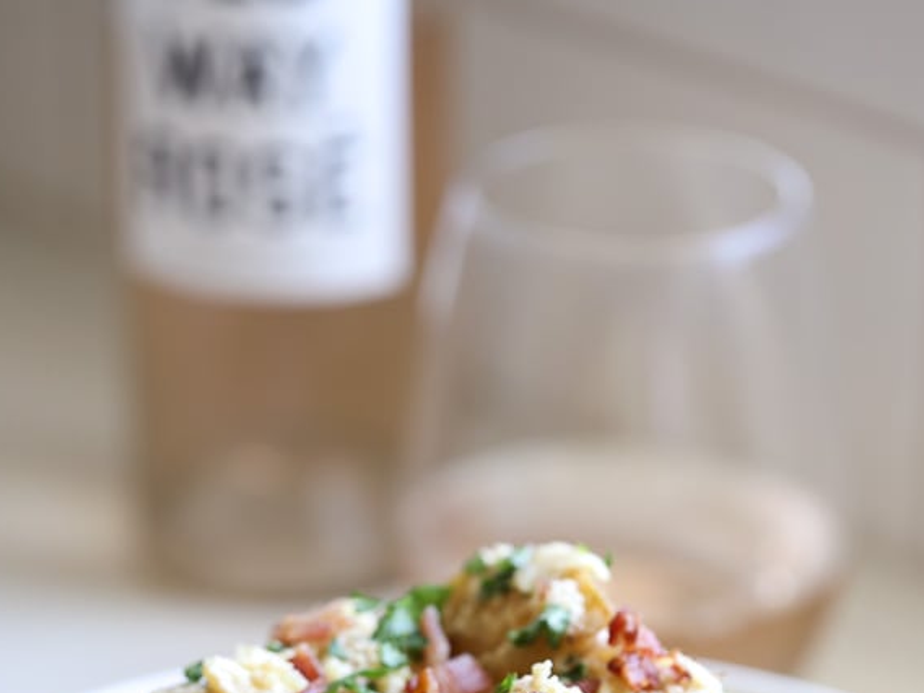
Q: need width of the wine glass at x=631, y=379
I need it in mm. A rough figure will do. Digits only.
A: 92
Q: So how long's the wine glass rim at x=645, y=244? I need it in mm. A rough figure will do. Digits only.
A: 74
